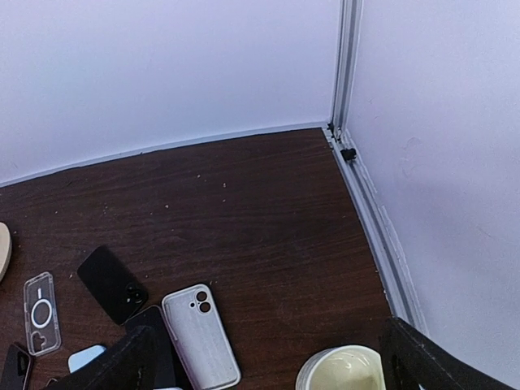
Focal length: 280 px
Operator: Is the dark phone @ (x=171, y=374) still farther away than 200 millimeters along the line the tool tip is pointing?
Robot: no
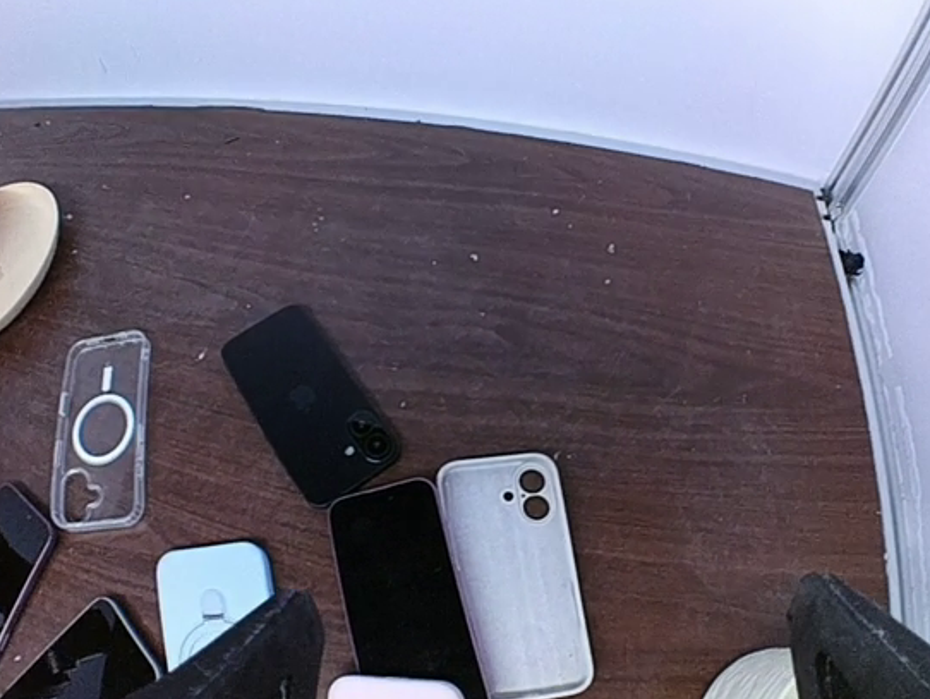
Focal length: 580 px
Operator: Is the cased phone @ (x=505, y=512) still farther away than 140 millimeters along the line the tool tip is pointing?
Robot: yes
